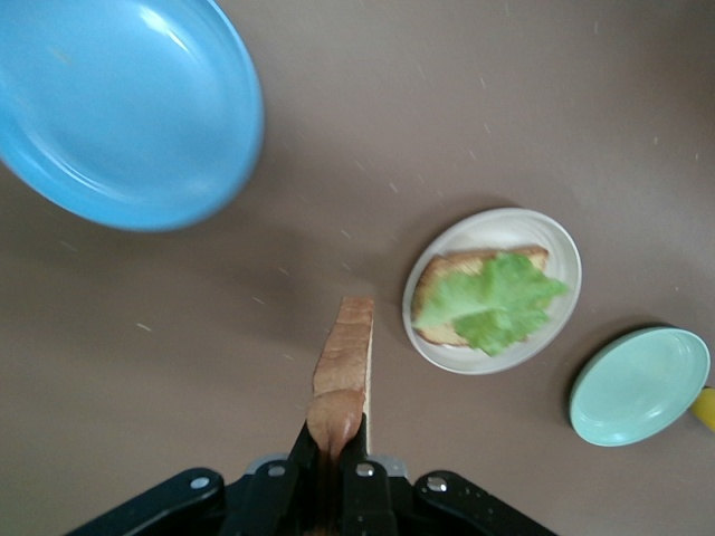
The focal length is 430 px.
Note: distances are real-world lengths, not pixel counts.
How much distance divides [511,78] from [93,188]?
14.67 inches

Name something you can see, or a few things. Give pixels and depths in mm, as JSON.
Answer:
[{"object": "slice", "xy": [345, 374], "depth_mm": 154}]

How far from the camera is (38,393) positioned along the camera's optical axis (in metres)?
0.44

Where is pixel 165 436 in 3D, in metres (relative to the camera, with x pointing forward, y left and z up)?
(0.495, 0.225, -0.188)

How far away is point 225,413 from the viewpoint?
497 mm

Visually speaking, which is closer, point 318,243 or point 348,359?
point 348,359

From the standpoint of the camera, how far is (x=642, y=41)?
39.4cm

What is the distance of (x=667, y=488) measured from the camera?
740mm

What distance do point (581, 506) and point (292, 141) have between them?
0.74 meters

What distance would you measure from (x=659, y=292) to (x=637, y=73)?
273 millimetres

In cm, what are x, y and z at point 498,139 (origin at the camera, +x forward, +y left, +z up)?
(41.1, -13.1, 12.8)

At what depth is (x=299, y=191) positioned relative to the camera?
1.305 feet

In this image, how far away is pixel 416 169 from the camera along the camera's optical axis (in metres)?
0.41

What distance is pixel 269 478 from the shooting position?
113 mm

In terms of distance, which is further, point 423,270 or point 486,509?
point 423,270

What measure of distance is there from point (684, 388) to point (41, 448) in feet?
2.68

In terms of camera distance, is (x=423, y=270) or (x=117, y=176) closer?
(x=117, y=176)

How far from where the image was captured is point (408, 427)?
56.0 centimetres
